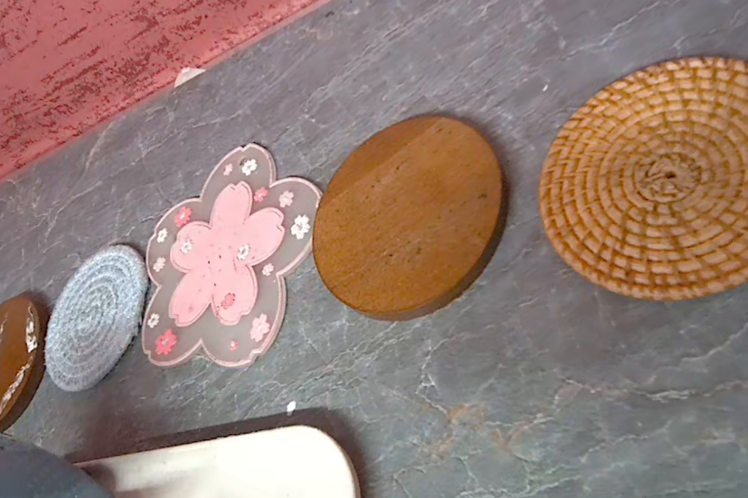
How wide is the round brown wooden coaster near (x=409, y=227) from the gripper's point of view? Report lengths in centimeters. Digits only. 10.8
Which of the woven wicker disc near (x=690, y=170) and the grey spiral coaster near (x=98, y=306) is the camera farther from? grey spiral coaster
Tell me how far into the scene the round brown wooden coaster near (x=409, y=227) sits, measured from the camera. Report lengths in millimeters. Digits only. 304
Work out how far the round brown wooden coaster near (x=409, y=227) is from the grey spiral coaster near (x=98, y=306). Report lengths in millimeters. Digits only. 254
